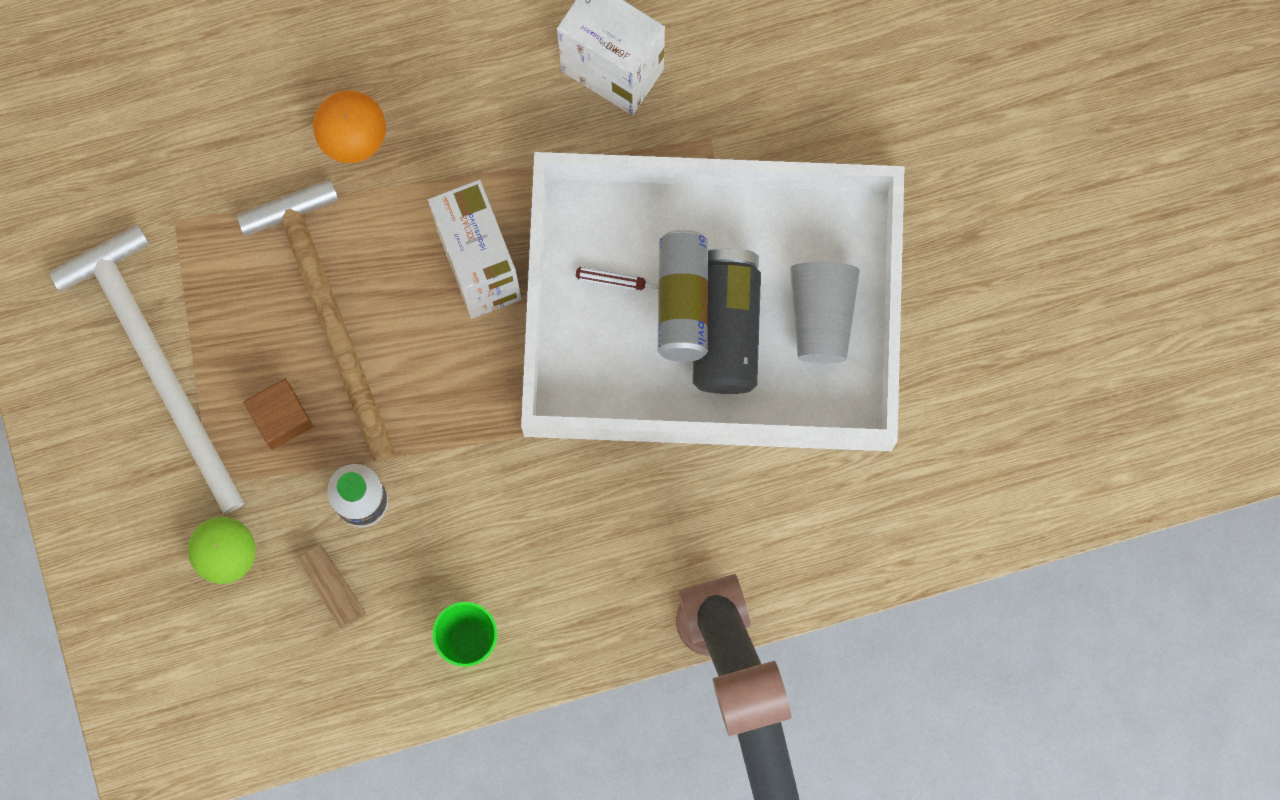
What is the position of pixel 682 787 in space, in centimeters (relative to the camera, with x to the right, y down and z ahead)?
(5.6, 50.8, 376.2)

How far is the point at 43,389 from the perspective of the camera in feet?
10.299

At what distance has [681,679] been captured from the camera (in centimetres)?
378.6

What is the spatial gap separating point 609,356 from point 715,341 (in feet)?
0.436

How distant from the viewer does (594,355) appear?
3.140 meters

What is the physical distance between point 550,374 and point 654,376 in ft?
0.373

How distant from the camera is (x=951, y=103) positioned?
319.2 cm

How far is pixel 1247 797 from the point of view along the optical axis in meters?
3.760

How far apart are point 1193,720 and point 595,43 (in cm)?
133.8

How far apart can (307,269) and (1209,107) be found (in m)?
1.014

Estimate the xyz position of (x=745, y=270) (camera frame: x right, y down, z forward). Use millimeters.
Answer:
(113, -139, 3088)

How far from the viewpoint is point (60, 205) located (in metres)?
3.174

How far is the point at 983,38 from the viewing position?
3.205 metres

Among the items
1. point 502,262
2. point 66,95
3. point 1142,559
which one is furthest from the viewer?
point 1142,559

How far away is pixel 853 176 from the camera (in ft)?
10.193

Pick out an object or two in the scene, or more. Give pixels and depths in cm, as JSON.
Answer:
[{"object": "can", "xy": [683, 296], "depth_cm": 304.4}, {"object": "block", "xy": [278, 414], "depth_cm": 307.9}]

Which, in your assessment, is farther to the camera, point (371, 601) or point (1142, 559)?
point (1142, 559)

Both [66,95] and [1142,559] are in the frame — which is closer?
[66,95]
